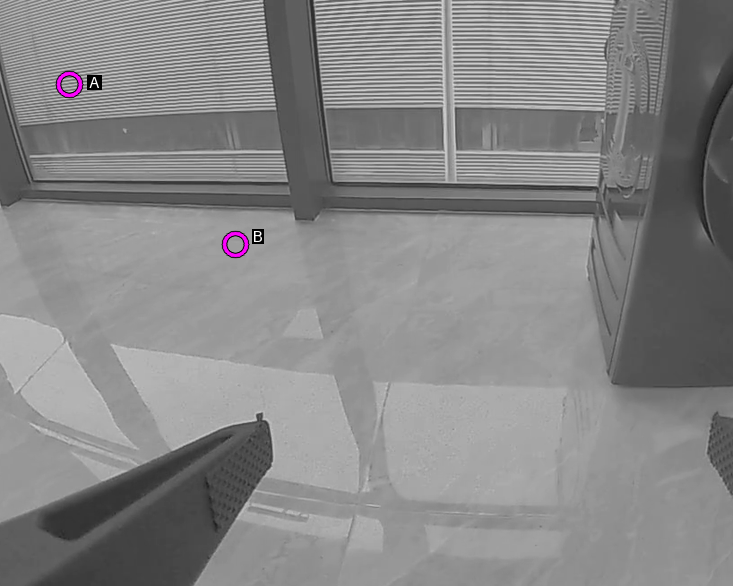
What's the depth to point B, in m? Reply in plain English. The camera sees point B at a depth of 1.35 m.
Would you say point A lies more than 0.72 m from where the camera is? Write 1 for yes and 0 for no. 1
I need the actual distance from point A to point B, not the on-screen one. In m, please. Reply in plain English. Measured point to point, point A and point B are 0.97 m apart.
